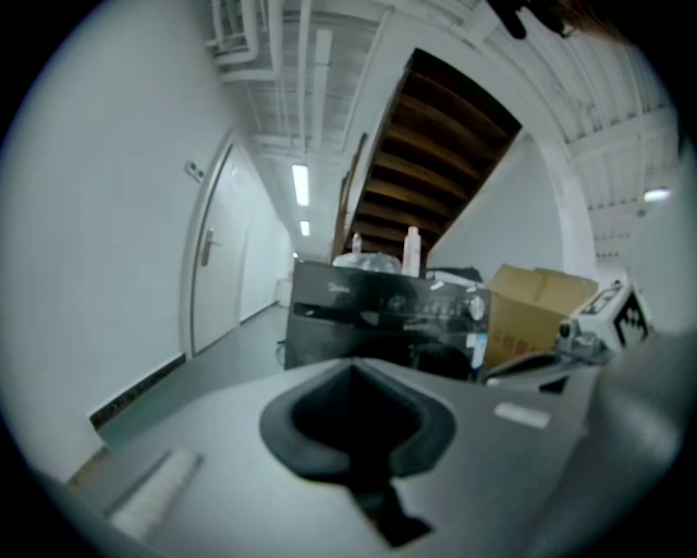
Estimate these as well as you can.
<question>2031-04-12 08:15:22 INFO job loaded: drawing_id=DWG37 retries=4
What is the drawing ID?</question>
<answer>DWG37</answer>
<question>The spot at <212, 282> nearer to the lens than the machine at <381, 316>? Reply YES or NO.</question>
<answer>NO</answer>
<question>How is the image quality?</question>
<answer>It is a soft, slightly blurry fisheye view with dark corners and cool indoor lighting.</answer>
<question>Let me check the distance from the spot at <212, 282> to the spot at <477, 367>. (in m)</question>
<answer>~1.95 metres</answer>
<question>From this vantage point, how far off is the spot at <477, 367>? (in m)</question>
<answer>~0.40 metres</answer>
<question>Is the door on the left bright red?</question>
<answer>No, it's white.</answer>
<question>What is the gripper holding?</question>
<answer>Nothing that can be seen.</answer>
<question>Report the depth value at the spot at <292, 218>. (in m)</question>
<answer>~3.61 metres</answer>
